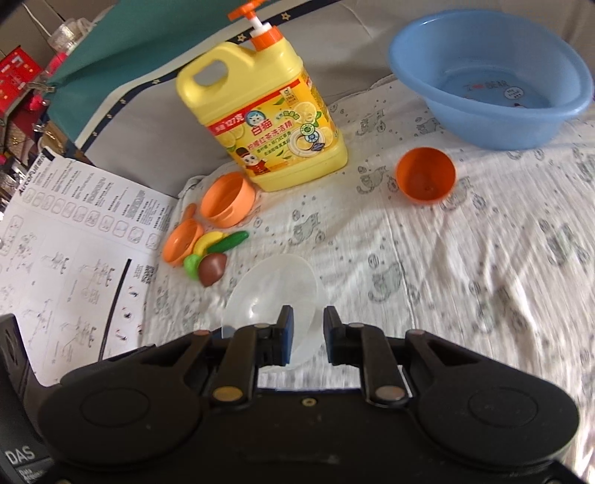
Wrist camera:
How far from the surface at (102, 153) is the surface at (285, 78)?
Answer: 58 cm.
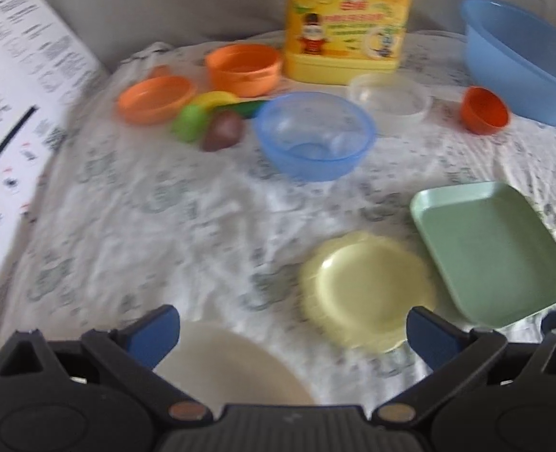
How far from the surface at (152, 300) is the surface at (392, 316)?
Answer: 17 cm.
